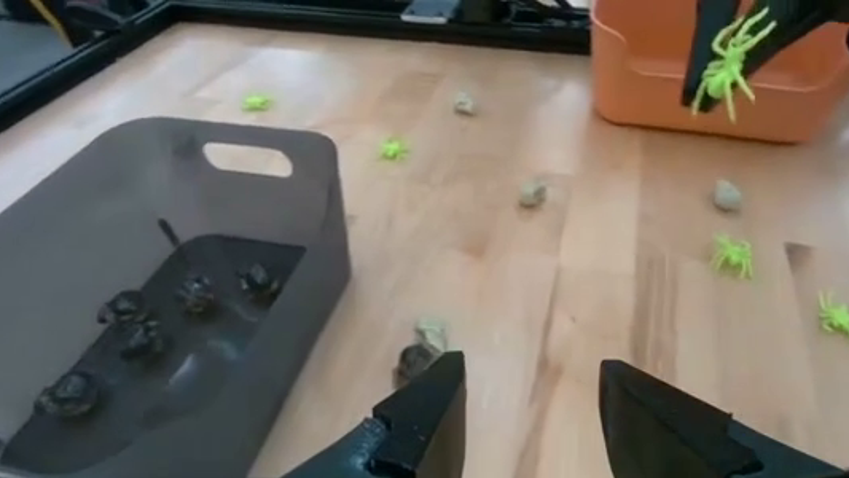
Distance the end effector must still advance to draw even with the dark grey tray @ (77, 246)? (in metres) 0.166 metres
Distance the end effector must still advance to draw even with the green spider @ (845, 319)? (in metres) 0.169 metres
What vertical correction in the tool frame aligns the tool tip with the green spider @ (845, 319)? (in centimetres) 5.8 centimetres down
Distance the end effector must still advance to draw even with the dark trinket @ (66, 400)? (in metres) 0.119 metres
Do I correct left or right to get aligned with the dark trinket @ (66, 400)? left
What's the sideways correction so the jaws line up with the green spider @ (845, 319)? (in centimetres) 19.6 centimetres to the right
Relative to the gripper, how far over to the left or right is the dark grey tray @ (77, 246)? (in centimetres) 22.4 centimetres to the left
